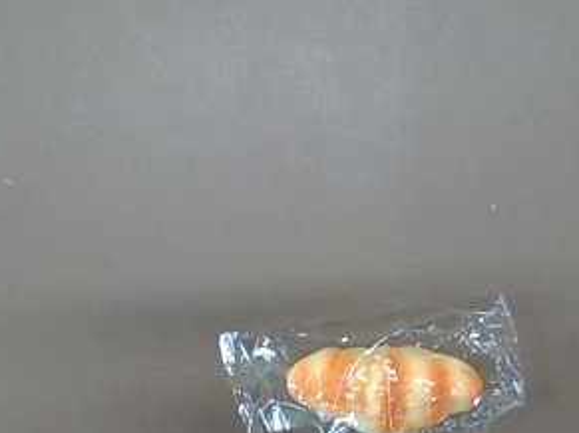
Input: If you stretched a string from the point at x=108, y=58 straight to the point at x=4, y=24, how long would it be? I need it in m. A rough figure will do.
Output: ~0.07 meters.
Input: i need the depth for the point at x=371, y=169
I need it in m. A rough figure will do.
Output: ~0.54 meters.
Input: Please report the distance between the lens and the point at x=498, y=46. I need it in m. A rough figure will do.
Output: ~0.53 meters.
Input: From the viewpoint of this shot, is the point at x=235, y=102 under 1.1 meters away? (Y/N)
Output: Y.
Input: How far away from the viewer does the point at x=108, y=58 sit? I need it in m. A rough figure will do.
Output: ~0.54 meters.
Input: Distance of the point at x=4, y=24 from the lens? I need it in m. A rough figure will do.
Output: ~0.54 meters.
Input: Is the gap between the camera and the point at x=106, y=191 smaller than 1 meter? (Y/N)
Output: Y.
